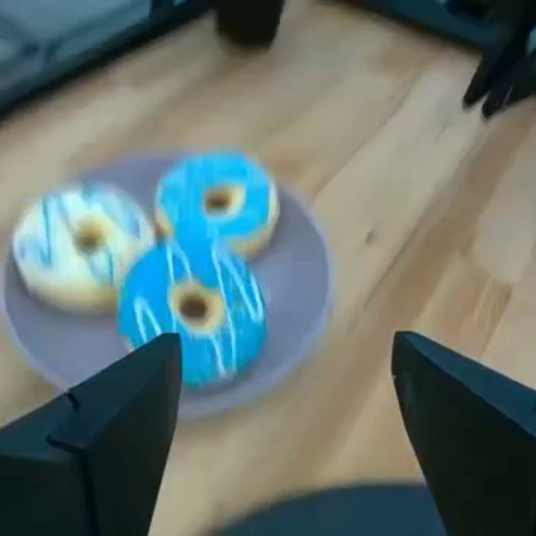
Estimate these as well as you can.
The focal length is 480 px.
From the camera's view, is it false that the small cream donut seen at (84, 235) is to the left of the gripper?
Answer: no
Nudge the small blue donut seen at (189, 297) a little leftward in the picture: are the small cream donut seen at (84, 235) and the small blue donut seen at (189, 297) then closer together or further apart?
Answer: closer together
